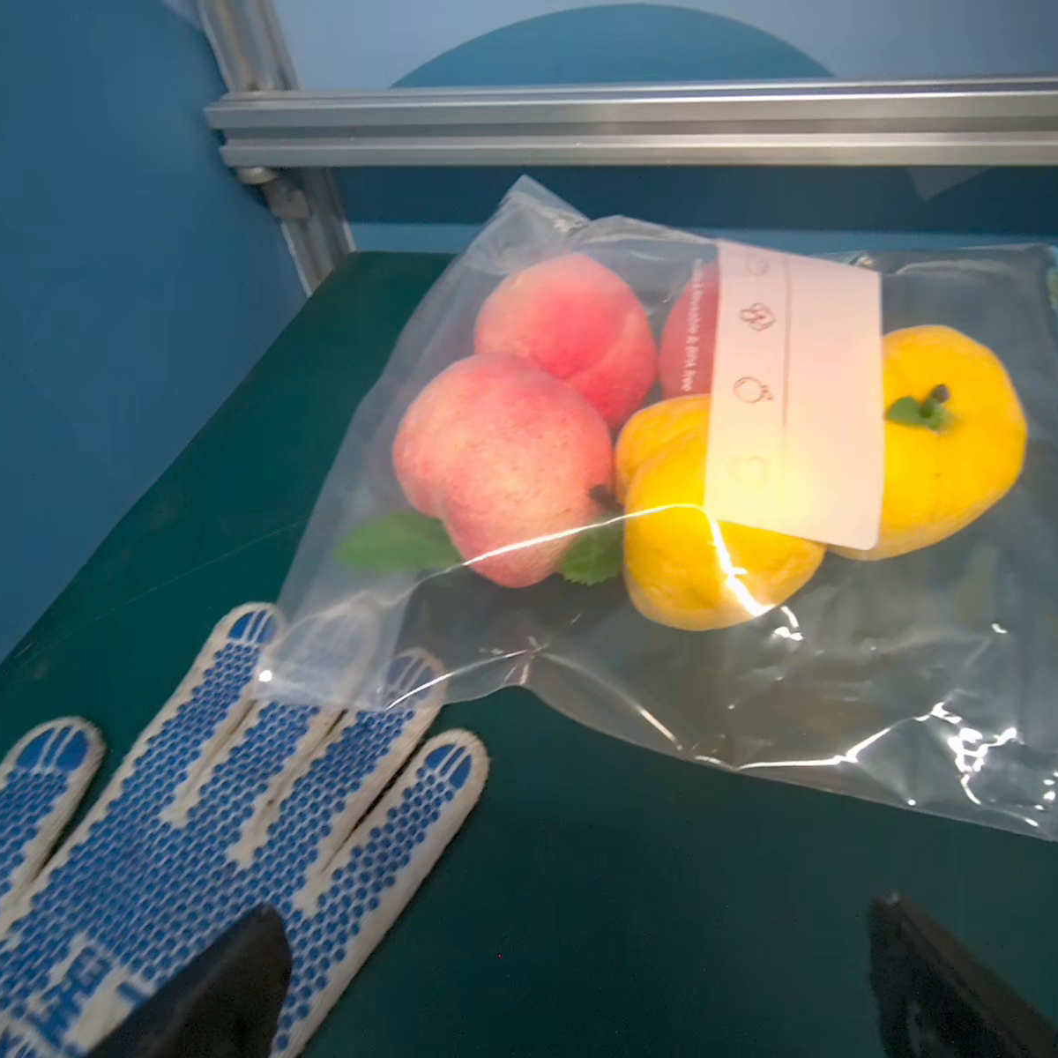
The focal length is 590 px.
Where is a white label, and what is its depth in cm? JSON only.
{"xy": [793, 393], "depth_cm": 16.3}
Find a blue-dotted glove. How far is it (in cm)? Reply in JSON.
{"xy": [180, 823], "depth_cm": 18.5}
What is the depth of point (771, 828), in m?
0.173
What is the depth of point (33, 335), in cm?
28.9
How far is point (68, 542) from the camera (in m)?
0.300
